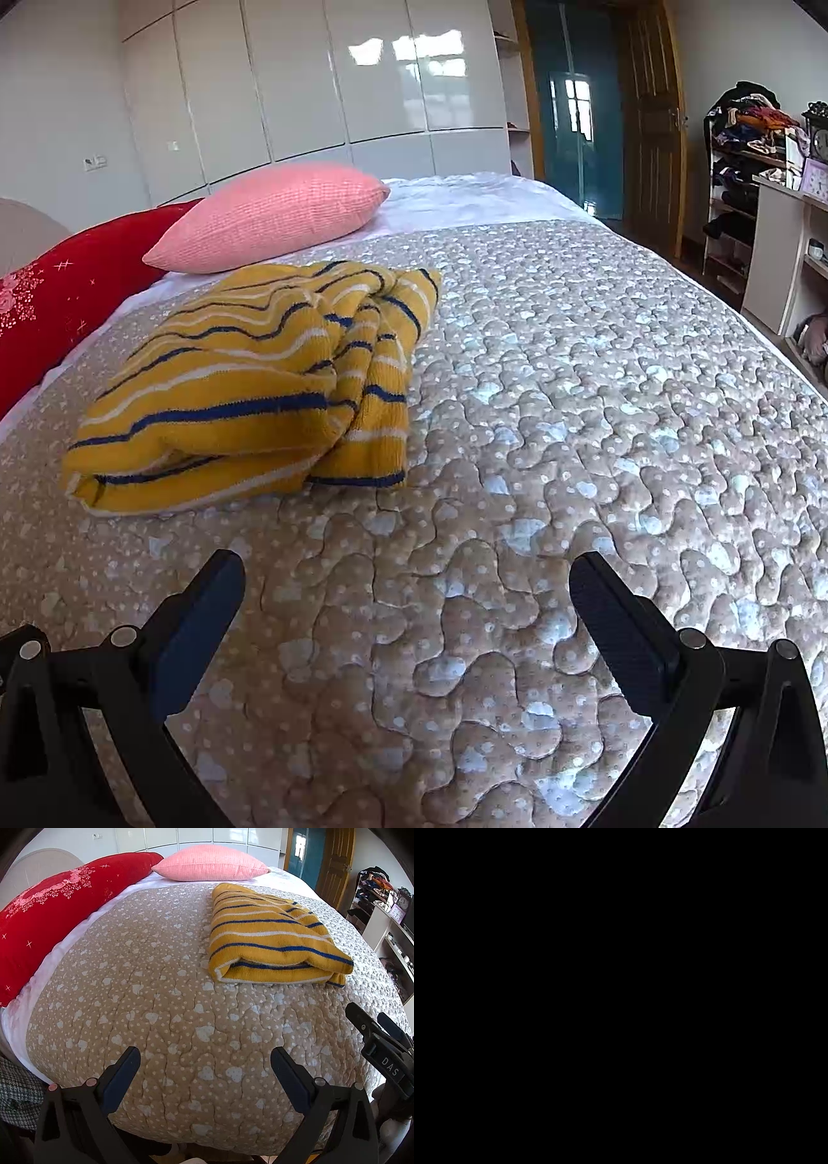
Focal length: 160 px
Along the camera's viewing axis, the pink pillow located at (209, 867) is 41.1cm out.
The z-distance from the camera to the yellow striped sweater located at (269, 939) is 15.6cm.
The scene depth at pixel (78, 1029) is 15.0cm.
